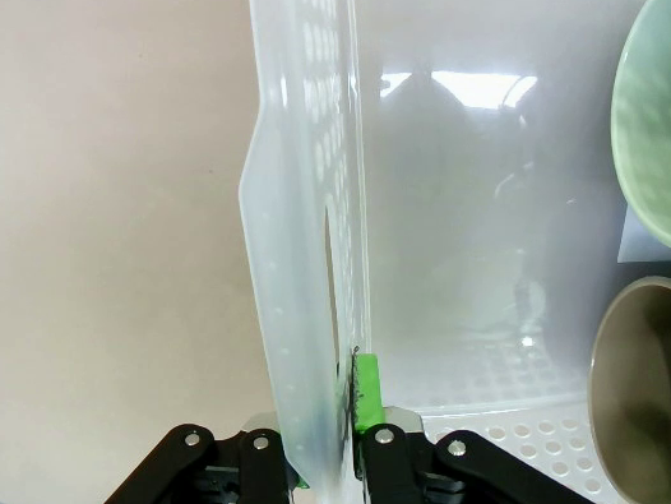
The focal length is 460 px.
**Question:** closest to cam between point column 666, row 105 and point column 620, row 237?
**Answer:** point column 666, row 105

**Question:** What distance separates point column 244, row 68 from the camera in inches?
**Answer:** 6

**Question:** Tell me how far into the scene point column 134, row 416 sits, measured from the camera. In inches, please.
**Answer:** 9

